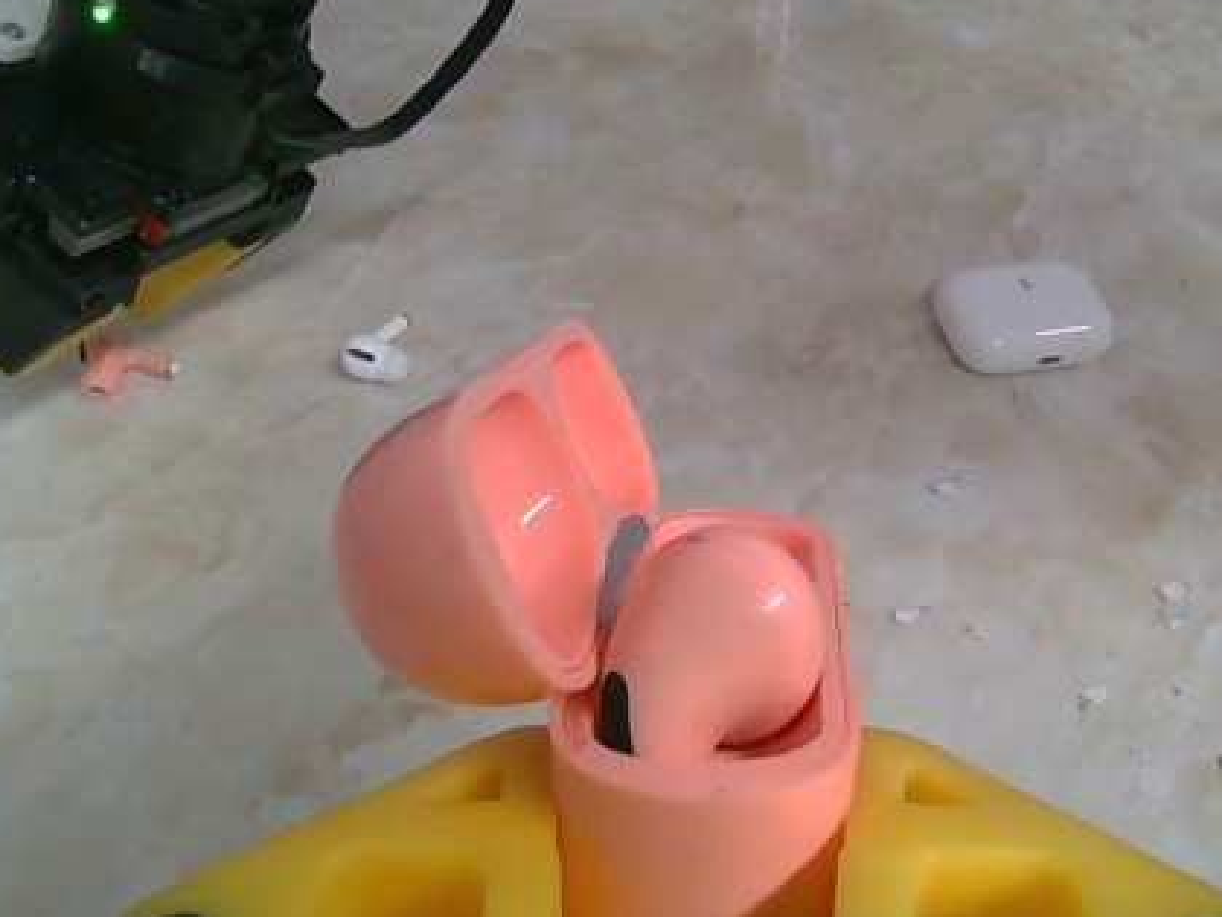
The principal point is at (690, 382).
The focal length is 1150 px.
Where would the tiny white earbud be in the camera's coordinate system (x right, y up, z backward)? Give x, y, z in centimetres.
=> [-10.6, 0.8, -38.0]
